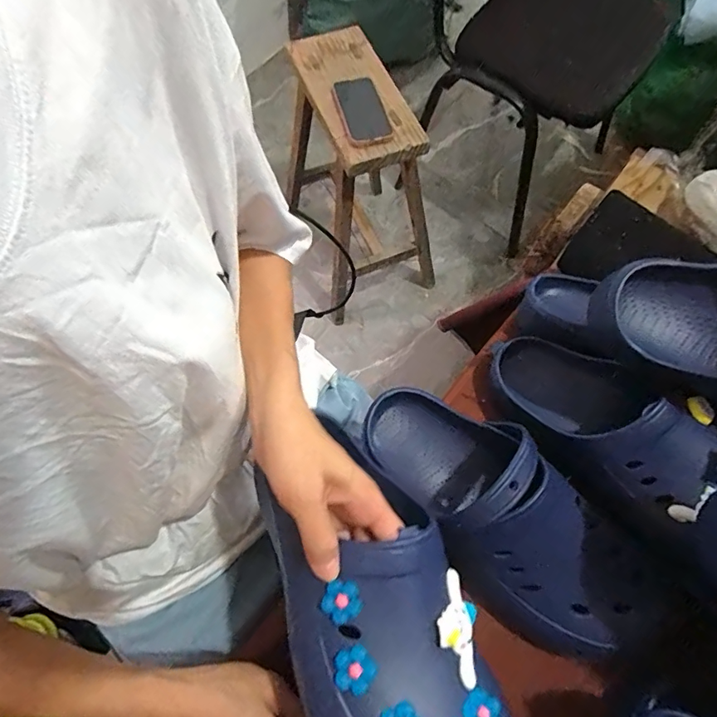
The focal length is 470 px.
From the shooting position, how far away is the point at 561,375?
1.586ft

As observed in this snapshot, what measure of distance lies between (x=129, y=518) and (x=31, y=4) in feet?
1.008

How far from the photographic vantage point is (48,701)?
327 mm

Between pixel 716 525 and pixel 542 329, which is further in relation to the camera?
pixel 542 329

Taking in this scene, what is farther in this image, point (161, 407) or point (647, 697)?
point (647, 697)

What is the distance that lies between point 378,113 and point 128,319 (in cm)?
84.6

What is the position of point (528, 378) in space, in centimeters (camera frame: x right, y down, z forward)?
(18.0, 2.2, 50.2)

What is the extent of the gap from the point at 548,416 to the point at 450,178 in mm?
1226

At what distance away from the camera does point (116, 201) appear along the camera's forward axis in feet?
0.680

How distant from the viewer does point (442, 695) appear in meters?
0.286

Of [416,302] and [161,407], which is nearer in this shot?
[161,407]

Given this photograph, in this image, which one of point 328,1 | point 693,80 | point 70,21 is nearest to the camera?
point 70,21

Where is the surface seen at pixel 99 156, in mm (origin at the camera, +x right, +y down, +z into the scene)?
(-107, -84, 196)

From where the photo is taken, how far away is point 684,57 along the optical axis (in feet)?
4.440

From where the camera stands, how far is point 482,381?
20.33 inches

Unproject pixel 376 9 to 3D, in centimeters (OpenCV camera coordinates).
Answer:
(6.1, -118.7, 161.2)

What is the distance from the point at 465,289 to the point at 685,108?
845mm

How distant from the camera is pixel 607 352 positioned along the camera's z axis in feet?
1.495

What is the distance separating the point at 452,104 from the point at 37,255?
179.0 centimetres

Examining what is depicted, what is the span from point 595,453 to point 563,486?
0.152 ft

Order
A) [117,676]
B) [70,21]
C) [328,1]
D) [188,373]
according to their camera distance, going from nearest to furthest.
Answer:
[70,21], [188,373], [117,676], [328,1]

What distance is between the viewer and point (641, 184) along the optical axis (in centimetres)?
64.3

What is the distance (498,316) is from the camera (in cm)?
59.0
